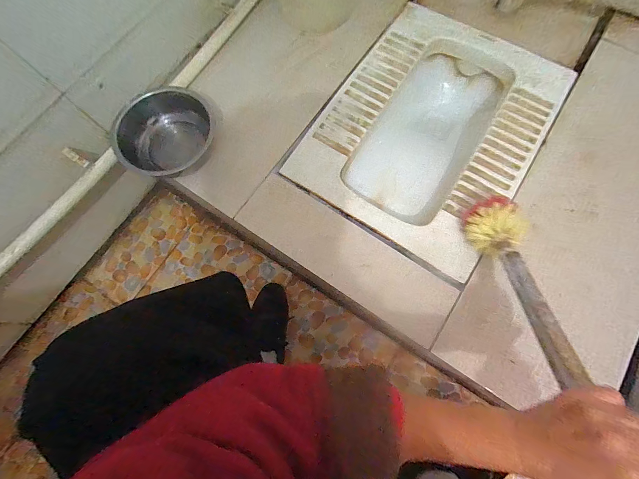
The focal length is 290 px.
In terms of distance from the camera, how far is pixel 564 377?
0.298m

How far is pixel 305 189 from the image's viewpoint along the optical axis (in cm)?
56.4

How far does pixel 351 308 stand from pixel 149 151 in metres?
0.549

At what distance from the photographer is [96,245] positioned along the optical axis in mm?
719

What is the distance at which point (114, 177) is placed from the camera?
61.6 cm

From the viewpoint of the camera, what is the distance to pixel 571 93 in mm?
614

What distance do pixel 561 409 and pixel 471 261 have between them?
28.3 centimetres

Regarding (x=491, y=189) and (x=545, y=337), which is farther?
(x=491, y=189)

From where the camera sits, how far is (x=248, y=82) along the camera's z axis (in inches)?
24.96

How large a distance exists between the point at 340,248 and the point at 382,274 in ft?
0.293

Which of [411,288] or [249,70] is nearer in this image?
[411,288]

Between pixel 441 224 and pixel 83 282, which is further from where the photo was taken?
pixel 83 282

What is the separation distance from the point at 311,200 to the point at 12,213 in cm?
62.1

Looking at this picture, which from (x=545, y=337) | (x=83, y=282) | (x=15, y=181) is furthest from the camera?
(x=83, y=282)

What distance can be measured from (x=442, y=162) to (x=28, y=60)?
2.420 ft

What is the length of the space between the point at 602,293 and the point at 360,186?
0.463 meters

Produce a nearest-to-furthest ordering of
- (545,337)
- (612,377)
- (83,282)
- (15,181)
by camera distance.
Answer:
(545,337) → (612,377) → (15,181) → (83,282)

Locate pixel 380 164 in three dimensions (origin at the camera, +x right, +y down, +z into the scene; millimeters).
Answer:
(137, -168, 644)

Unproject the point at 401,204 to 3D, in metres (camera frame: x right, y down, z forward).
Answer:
(0.179, -0.075, 0.628)

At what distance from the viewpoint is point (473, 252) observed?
0.519 metres

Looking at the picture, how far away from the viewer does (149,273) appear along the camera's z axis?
72.9cm

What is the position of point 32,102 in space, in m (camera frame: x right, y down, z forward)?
(-0.461, -0.220, 0.463)

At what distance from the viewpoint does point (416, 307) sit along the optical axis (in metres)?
0.499
